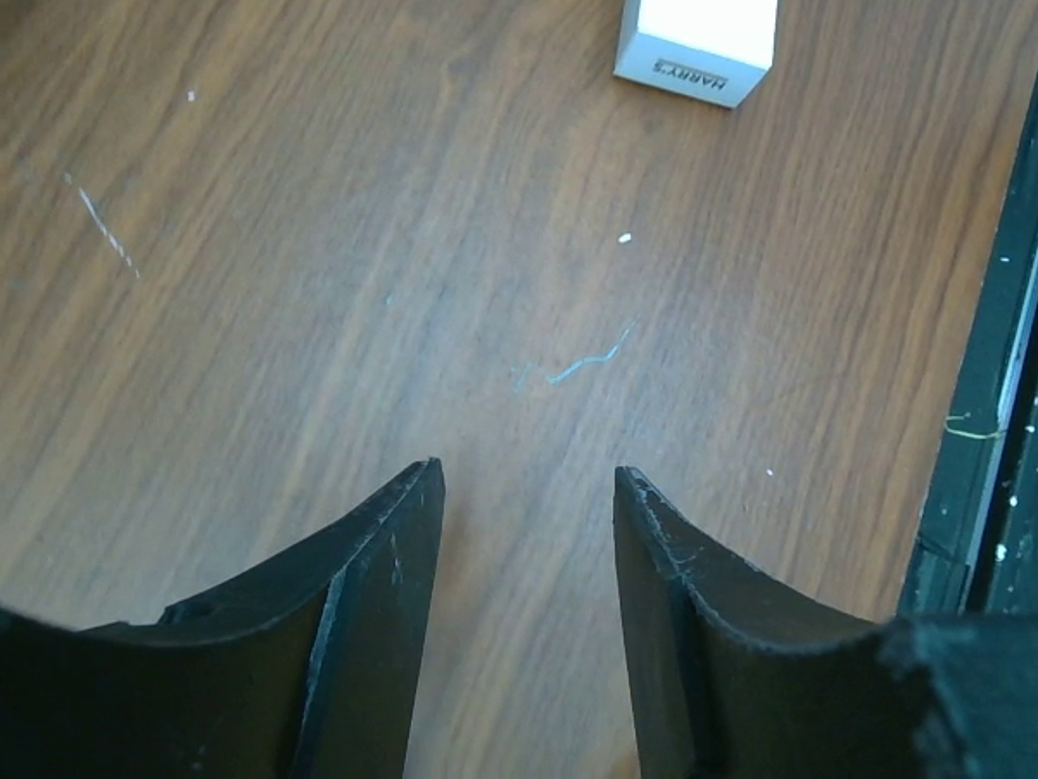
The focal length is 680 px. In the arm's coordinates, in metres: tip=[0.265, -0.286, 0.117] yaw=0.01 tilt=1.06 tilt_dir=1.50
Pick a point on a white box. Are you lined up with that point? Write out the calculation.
White box: pixel (700, 19)
Spot straight below the gripper: (497, 494)
Gap right in the picture ~ 0.073 m
Gap up in the picture ~ 0.181 m
Picture right, in the arm's axes = (cos(yaw), sin(yaw)) = (cos(0.01), sin(0.01)) = (1.000, 0.010)
Picture up, in the arm's axes = (-sin(yaw), cos(yaw)) = (-0.010, 1.000)
Move = gap right * picture right + gap up * picture up = 0.073 * (1.000, 0.010) + 0.181 * (-0.010, 1.000) = (0.071, 0.182) m
Goal = tip + move = (0.265, -0.286) + (0.071, 0.182) = (0.336, -0.104) m
Length of the move = sqrt(0.071**2 + 0.182**2) = 0.195 m
Lined up (within 0.02 m)? 0.195 >= 0.02, so no
